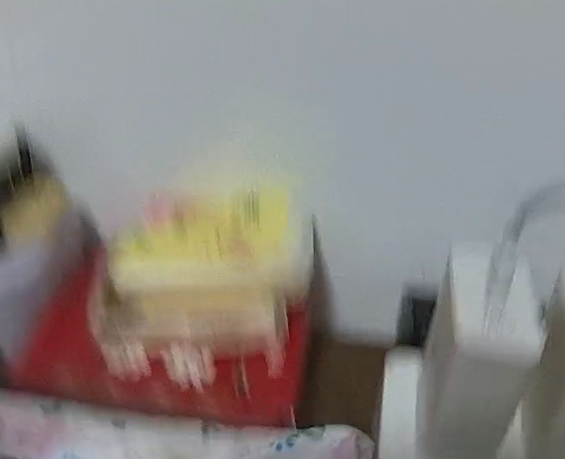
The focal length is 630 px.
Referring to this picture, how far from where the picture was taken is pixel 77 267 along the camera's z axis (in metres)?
0.282

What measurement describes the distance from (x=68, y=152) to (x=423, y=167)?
0.503 feet

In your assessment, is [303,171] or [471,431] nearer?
[471,431]

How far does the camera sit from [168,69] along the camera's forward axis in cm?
25.1

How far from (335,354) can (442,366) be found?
0.316 ft

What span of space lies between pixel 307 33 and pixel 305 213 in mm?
78

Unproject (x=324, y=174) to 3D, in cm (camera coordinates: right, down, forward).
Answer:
(1.7, -2.3, 26.3)

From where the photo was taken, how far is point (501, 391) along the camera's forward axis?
0.180m

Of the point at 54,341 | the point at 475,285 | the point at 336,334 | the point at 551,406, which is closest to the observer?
the point at 551,406

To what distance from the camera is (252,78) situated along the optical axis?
0.249 meters

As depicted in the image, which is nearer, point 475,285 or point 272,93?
point 475,285

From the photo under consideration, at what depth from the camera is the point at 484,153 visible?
9.76 inches

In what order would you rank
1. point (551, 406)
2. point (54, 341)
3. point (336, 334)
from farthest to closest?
point (336, 334), point (54, 341), point (551, 406)

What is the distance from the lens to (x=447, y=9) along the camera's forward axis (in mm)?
225

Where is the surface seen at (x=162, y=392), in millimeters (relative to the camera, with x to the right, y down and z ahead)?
(-45, 60, 227)

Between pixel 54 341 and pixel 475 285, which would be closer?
pixel 475 285

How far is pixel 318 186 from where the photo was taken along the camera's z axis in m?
0.266

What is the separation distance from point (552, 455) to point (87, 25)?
23.7cm

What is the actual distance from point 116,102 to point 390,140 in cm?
11.4

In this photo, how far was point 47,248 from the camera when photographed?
0.870ft

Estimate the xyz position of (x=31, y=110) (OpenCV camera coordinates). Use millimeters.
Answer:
(-110, -57, 266)

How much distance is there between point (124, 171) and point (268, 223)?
0.069m

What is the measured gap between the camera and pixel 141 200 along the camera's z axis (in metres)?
0.280
